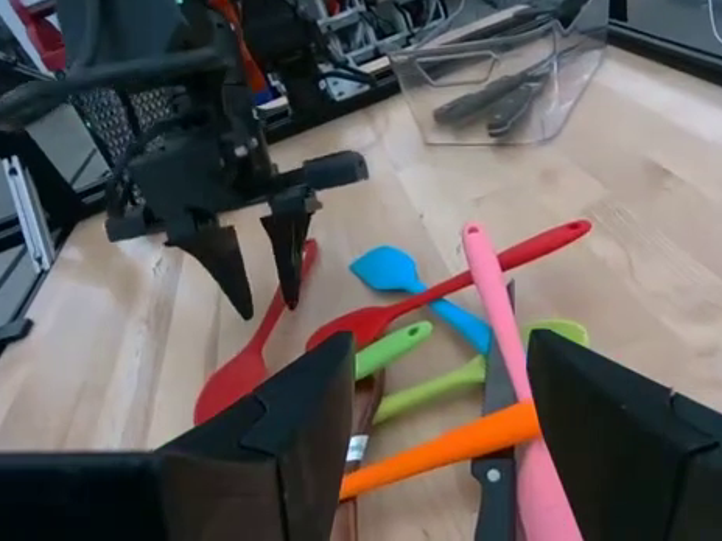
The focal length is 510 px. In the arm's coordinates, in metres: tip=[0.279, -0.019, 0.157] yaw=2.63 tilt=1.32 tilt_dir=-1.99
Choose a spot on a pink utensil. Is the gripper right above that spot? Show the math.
Pink utensil: pixel (503, 324)
Going straight down, the gripper lands: below the image
Offset right in the image ~ 0.012 m
Offset up in the image ~ 0.127 m
Image right, in the arm's axes = (cos(yaw), sin(yaw)) = (cos(2.63), sin(2.63)) = (-0.872, 0.490)
Image up, in the arm's axes = (-sin(yaw), cos(yaw)) = (-0.490, -0.872)
Move = offset right * image right + offset up * image up = 0.012 * (-0.872, 0.490) + 0.127 * (-0.490, -0.872) = (-0.073, -0.105) m
Goal = tip + move = (0.279, -0.019) + (-0.073, -0.105) = (0.206, -0.124) m
Distance to move = sqrt((-0.073)**2 + (-0.105)**2) = 0.128 m
Lined up (within 0.02 m)? 0.128 >= 0.02, so no
